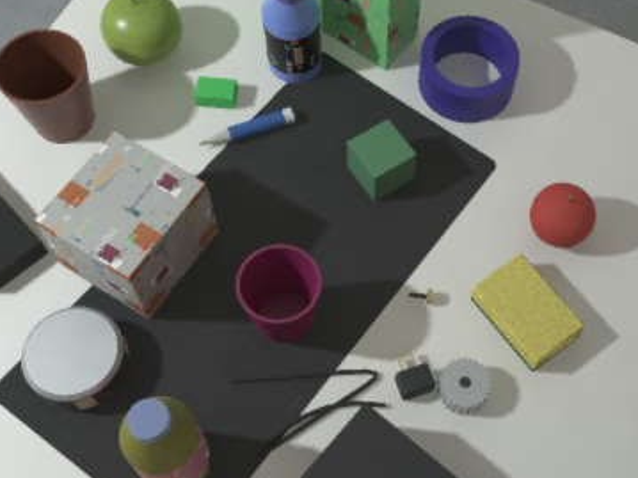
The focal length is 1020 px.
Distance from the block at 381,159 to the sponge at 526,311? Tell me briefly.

About 198 mm.

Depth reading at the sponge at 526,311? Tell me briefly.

Close to 909 mm.

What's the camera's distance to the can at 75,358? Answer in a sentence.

It's roughly 898 mm from the lens.

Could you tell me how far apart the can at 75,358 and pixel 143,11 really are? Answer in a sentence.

They're about 343 mm apart.

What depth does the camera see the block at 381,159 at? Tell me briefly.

958 mm or so.

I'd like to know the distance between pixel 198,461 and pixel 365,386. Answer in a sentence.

I'd say 162 mm.

